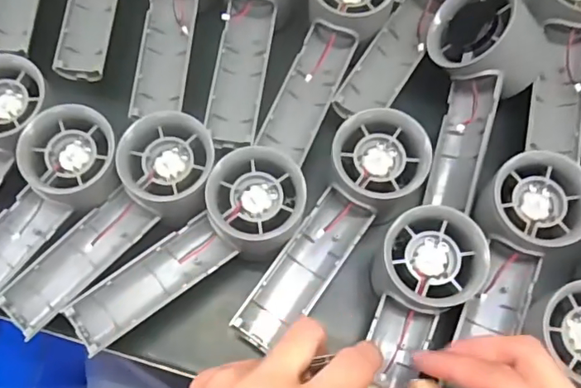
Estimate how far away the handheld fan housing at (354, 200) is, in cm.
31.1
